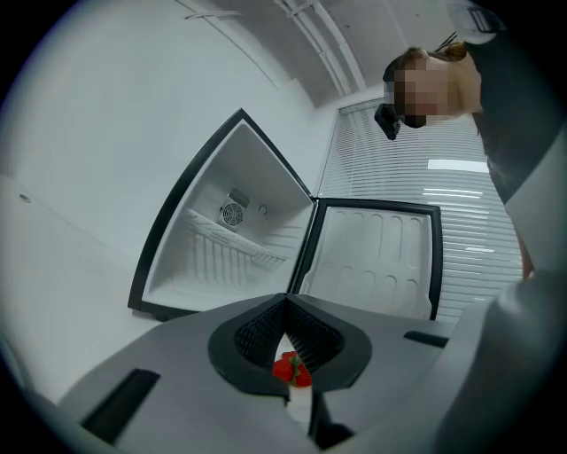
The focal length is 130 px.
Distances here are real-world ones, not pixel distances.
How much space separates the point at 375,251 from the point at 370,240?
0.115ft

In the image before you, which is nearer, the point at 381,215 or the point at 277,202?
the point at 381,215

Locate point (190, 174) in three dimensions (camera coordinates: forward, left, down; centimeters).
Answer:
(19.9, 16.5, -9.4)

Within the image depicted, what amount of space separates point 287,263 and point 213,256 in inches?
10.33

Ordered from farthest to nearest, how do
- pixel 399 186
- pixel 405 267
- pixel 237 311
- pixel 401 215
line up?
pixel 399 186 > pixel 401 215 > pixel 405 267 > pixel 237 311

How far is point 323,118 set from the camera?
102.5 cm

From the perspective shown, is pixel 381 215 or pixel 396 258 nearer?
pixel 396 258

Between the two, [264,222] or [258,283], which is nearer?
[258,283]

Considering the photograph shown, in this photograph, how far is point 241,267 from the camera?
52.4cm

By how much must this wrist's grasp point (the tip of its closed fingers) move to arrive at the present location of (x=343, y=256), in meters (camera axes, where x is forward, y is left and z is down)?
(0.272, -0.174, 0.035)

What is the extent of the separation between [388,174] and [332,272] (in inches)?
19.62

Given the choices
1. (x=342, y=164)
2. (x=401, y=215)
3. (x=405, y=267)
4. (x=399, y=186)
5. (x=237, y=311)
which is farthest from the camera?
(x=342, y=164)

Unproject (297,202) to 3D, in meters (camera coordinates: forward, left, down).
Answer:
(0.522, -0.054, -0.099)

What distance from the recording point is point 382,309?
0.267 meters

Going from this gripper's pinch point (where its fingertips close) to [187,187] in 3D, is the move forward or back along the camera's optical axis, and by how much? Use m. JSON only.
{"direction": "forward", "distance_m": 0.088}

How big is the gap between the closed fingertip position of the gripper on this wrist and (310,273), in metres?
0.292

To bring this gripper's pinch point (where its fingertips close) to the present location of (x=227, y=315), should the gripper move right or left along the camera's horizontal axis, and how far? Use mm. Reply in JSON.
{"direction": "left", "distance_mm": 42}

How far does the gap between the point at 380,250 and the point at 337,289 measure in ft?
0.553

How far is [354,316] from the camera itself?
0.066m

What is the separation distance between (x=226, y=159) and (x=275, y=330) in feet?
1.530

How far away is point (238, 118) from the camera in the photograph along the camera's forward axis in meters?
0.255

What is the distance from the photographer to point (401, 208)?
33.4cm

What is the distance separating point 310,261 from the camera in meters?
0.415

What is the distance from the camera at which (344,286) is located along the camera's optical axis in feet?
1.124

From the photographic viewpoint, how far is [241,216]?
0.506 metres

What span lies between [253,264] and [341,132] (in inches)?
41.05

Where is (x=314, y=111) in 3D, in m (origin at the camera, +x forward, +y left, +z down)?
(1.189, -0.339, -1.292)
